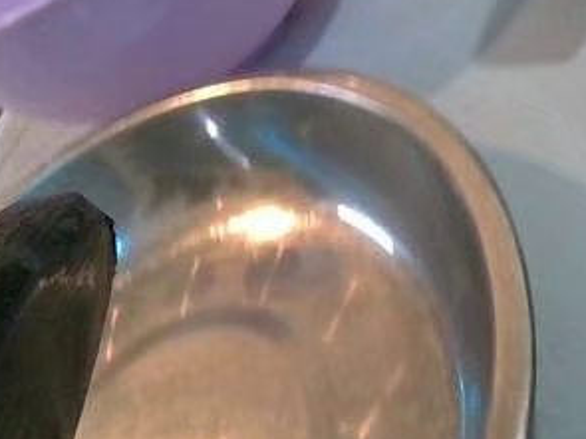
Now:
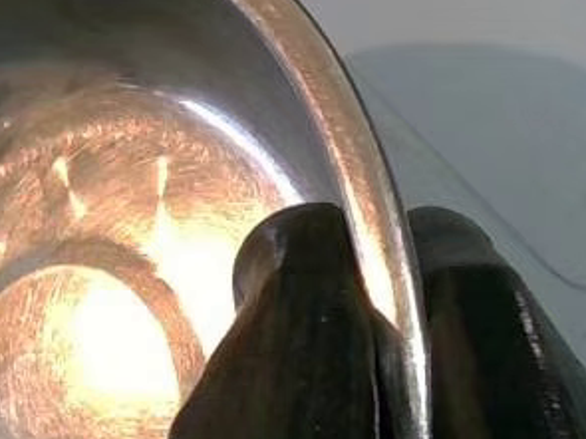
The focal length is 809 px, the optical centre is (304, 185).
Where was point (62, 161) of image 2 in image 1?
hidden
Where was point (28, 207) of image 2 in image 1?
hidden
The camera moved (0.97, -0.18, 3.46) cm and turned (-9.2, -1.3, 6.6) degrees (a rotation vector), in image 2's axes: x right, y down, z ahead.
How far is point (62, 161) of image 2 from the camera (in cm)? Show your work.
In image 1: hidden, so can't triangulate
Depth by eye ≈ 15.6 cm
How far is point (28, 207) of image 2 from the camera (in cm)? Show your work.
In image 1: hidden, so can't triangulate
Depth by eye ≈ 15.8 cm
